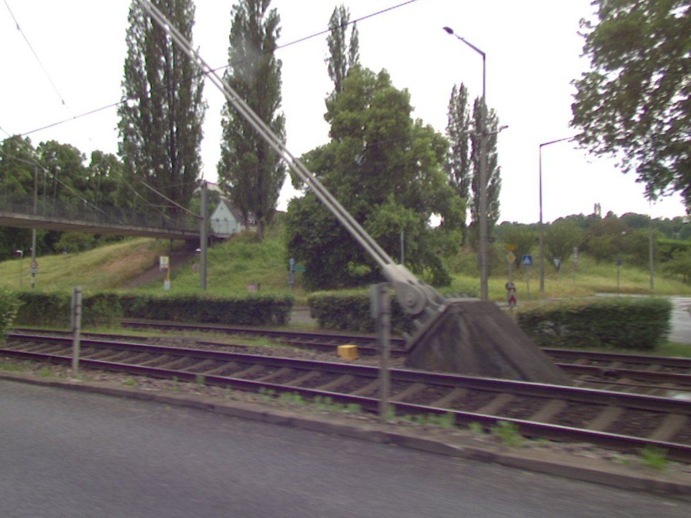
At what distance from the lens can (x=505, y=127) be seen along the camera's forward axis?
27003 mm

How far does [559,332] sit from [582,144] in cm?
1686

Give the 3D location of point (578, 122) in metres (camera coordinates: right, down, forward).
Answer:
(10.63, -6.12, 29.99)

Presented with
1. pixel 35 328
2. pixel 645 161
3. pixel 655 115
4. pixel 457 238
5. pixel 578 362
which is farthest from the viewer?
pixel 457 238

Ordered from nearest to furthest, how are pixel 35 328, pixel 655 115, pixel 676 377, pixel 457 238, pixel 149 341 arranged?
pixel 676 377 < pixel 149 341 < pixel 35 328 < pixel 655 115 < pixel 457 238

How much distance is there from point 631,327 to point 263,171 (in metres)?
43.3

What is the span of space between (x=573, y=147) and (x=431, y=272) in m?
17.6

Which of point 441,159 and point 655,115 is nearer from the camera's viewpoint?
point 655,115

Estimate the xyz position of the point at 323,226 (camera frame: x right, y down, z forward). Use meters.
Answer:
(-1.48, -2.09, 41.23)

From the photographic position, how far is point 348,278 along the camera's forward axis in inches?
1705

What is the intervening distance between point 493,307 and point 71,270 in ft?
188

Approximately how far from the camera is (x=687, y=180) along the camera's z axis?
24.0 metres

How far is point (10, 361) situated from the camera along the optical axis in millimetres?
12723

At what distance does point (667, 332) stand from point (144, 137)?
181 feet

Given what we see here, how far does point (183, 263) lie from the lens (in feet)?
172

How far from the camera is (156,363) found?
12.2m

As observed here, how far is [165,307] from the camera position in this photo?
2398 cm

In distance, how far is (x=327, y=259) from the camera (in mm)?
42127

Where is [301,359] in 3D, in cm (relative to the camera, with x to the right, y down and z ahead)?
(-81, 178, 1144)

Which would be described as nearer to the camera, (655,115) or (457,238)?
(655,115)

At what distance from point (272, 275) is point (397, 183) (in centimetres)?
1153

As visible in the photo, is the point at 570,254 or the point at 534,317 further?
the point at 570,254

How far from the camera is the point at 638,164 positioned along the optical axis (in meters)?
27.1
